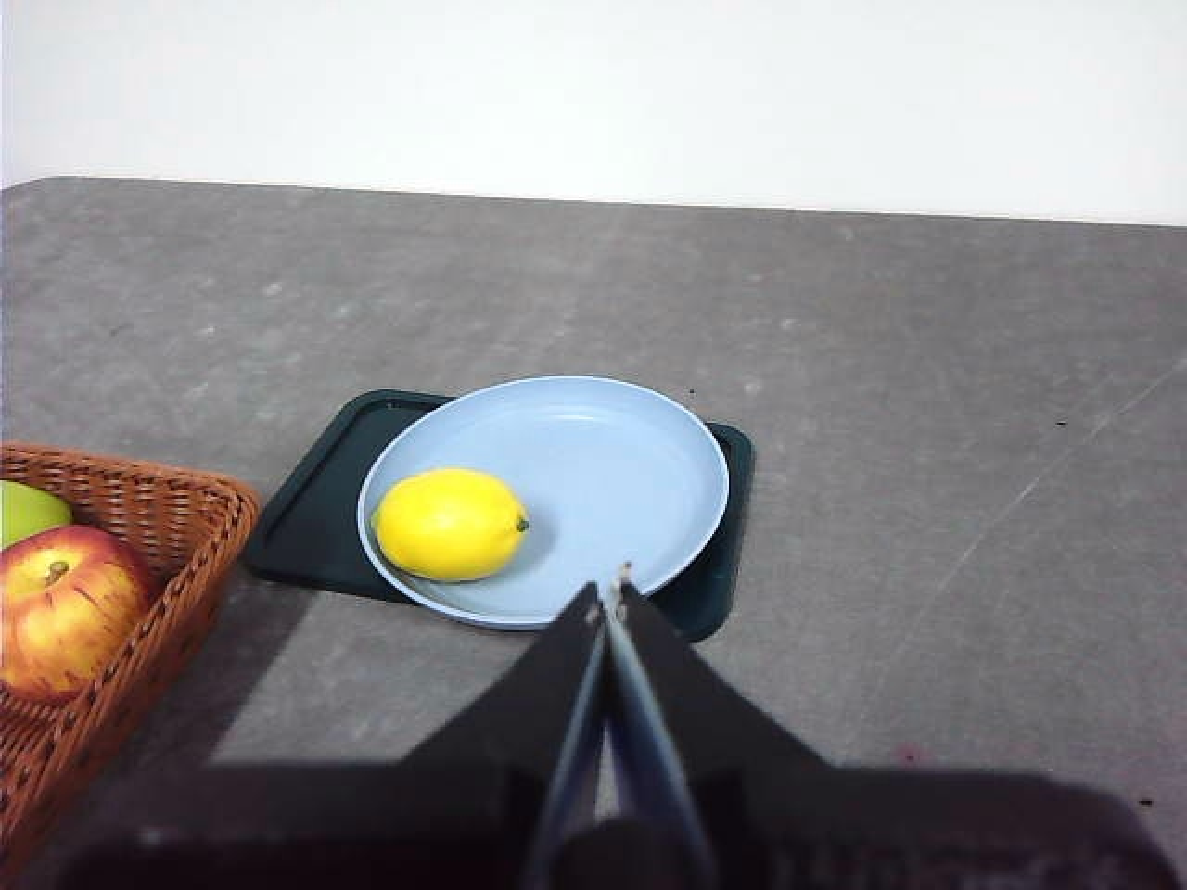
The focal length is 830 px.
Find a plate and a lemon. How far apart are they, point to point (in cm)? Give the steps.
Plate: at (616, 471), depth ≈ 48.9 cm
Lemon: at (451, 523), depth ≈ 39.8 cm
Gap in the image plane ≈ 8.2 cm
Depth gap = 48.9 − 39.8 = 9.1 cm
Total distance = √(gap in the image plane² + depth gap²) = √(8.2² + 9.1²) = 12.2 cm
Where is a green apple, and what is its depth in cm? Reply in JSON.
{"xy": [30, 510], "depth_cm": 41.0}
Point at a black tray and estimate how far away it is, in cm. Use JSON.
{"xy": [303, 546], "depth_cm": 46.5}
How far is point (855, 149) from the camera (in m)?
0.729
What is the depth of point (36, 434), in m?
0.568
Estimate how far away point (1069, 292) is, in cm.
63.5
